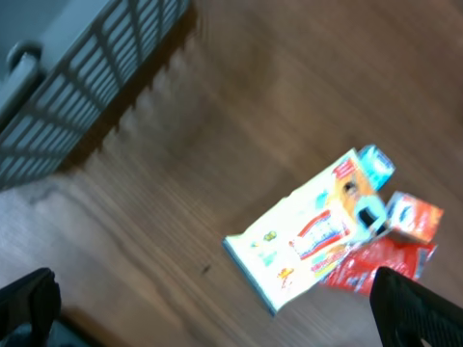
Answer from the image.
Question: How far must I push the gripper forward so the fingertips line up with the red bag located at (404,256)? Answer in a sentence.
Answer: The axial distance from the jaws to the red bag is 0.275 metres.

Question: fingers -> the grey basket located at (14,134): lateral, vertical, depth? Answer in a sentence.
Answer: Relative to the gripper's fingertips, the grey basket is positioned 0.138 metres left, 0.003 metres up and 0.133 metres forward.

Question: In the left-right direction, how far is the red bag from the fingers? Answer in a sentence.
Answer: Measured left/right from the fingertips, the red bag sits 0.268 metres right.

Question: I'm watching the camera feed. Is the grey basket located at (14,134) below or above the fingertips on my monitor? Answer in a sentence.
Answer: The grey basket located at (14,134) appears above the fingertips in the frame.

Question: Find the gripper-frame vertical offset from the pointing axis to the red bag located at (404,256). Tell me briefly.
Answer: Move the gripper 0.227 metres down.

